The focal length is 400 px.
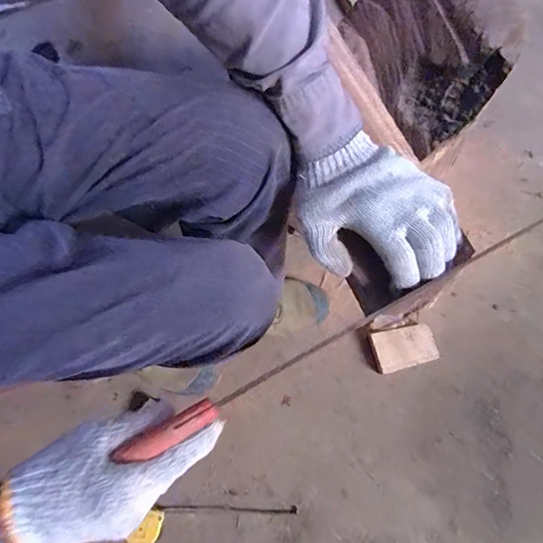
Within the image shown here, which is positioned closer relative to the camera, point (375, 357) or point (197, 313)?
point (197, 313)

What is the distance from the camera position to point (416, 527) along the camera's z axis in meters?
0.685

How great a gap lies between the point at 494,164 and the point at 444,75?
0.406 m

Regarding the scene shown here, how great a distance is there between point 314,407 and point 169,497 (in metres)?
0.289

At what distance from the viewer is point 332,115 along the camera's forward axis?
34.8 cm

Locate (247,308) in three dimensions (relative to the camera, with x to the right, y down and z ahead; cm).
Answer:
(-2.1, 3.2, 35.5)

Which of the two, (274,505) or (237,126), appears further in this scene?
(274,505)

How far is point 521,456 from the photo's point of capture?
0.718 m

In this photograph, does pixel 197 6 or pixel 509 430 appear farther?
pixel 509 430

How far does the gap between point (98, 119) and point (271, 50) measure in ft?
0.536

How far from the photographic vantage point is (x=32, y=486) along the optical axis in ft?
0.952

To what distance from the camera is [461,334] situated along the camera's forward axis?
2.535 ft

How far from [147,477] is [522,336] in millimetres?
747

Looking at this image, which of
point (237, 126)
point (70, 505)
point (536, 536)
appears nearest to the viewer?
point (70, 505)

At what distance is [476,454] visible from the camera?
0.718 metres

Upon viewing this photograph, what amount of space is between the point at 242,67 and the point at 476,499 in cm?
77.3

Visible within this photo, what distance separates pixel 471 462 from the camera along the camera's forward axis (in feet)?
2.343

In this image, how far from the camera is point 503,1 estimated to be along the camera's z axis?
3.362 ft

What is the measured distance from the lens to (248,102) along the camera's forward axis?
1.151ft

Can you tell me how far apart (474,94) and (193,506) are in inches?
29.88

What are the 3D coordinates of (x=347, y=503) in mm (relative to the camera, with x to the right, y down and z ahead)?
(132, 400, 701)

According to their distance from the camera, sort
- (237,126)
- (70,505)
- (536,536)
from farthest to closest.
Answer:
1. (536,536)
2. (237,126)
3. (70,505)

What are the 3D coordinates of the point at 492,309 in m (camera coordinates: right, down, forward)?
(0.436, 0.075, 0.783)
